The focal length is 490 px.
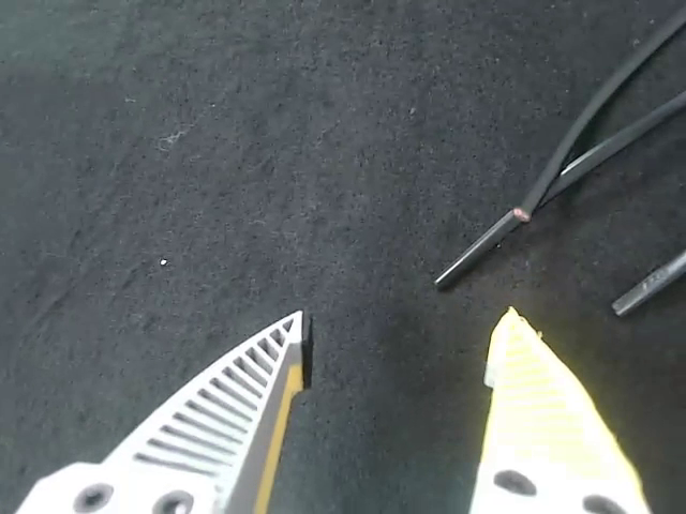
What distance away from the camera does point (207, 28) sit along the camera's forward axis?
202mm

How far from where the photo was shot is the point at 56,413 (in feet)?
0.579

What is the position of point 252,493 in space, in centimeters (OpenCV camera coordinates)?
(-1.4, 4.2, 8.5)

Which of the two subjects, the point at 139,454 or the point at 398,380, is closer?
the point at 139,454

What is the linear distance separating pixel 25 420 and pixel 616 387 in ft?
0.646

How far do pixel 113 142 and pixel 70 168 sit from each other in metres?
0.022

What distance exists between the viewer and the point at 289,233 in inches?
6.67

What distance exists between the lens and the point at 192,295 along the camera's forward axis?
174 millimetres

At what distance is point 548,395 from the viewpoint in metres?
0.095

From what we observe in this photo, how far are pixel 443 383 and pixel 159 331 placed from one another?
0.326ft

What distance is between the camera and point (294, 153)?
0.177m

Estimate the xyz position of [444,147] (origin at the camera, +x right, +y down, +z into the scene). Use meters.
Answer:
(0.037, -0.034, 0.162)

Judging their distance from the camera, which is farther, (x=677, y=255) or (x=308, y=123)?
(x=308, y=123)

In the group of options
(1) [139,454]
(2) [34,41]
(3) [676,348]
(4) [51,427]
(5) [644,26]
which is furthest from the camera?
(2) [34,41]

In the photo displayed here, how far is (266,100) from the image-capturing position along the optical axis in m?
0.186

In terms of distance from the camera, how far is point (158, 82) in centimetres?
20.2

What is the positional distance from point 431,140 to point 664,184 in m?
0.069

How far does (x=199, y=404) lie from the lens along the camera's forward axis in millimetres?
95

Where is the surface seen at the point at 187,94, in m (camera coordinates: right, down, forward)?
(-0.058, -0.063, 0.197)

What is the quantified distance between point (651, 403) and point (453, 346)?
0.052m

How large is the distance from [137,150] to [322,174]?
79mm

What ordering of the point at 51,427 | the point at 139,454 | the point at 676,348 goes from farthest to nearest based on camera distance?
the point at 51,427, the point at 676,348, the point at 139,454

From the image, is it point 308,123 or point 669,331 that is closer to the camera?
point 669,331
